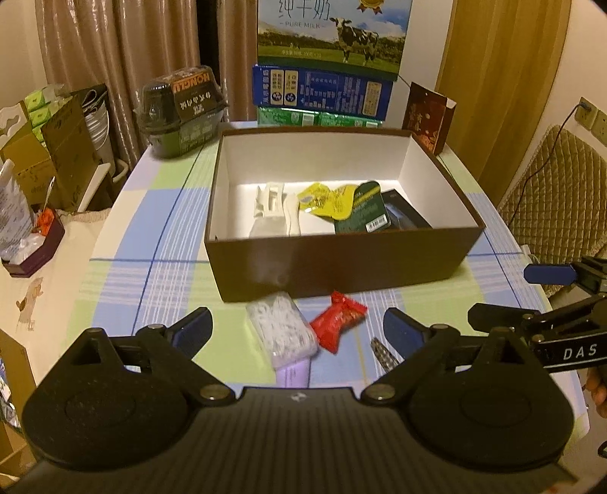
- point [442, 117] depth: 21.2 inches
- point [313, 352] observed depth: 11.6 inches
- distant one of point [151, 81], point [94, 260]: point [151, 81]
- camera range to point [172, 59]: 44.6 inches
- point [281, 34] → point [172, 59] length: 43.4 inches
